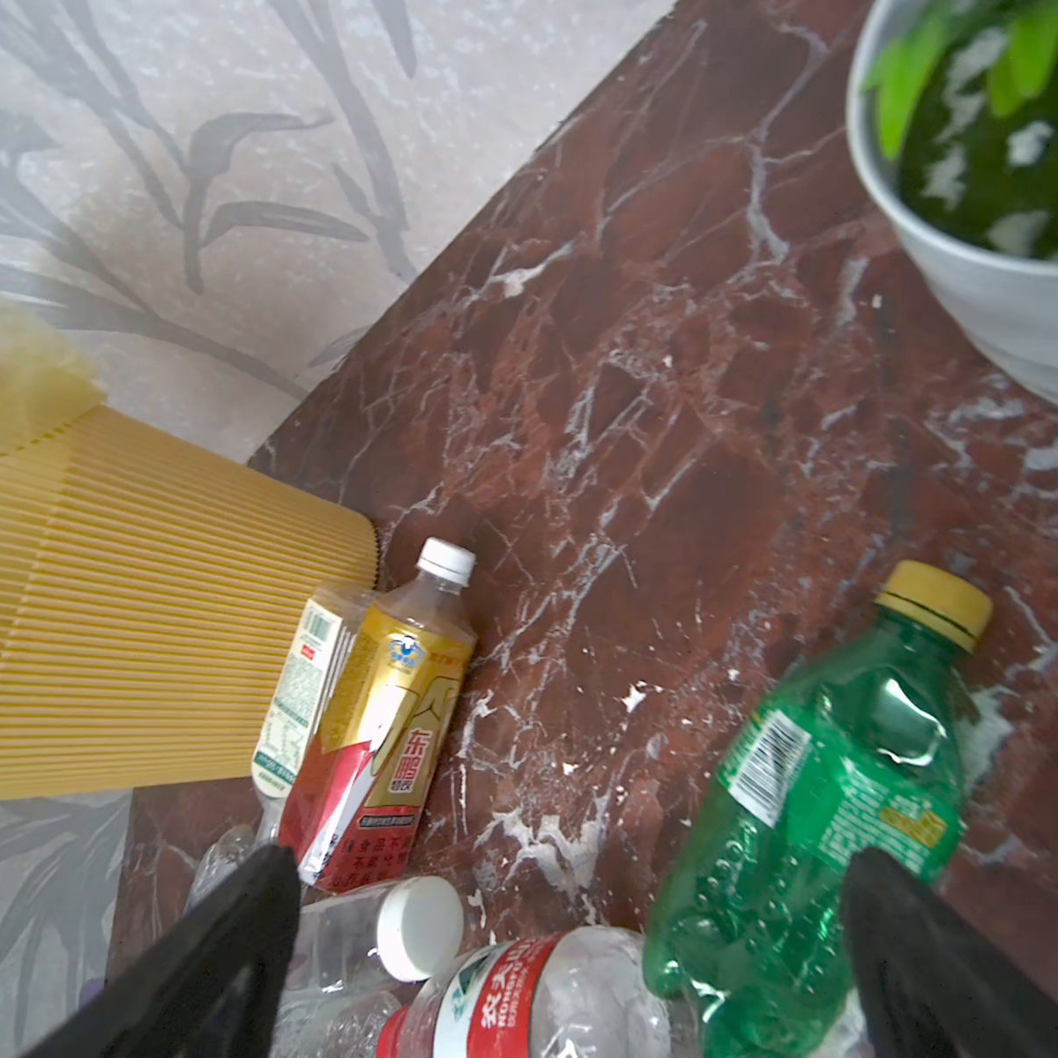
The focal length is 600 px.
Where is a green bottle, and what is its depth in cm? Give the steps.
Location: (839, 777)
Edge pixels: (697, 1003), (985, 595)
Apparent span = √((985 − 697)² + (1003 − 595)²) = 499 px
Actual span ≈ 14.8 cm
Depth = focal length × actual span ÷ apparent span = 600 × 14.8 ÷ 499 = 17.8 cm
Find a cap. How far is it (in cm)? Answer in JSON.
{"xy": [921, 592], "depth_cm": 19.0}
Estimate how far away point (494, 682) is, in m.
0.35
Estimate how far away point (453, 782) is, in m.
0.35
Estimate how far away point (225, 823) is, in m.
0.52
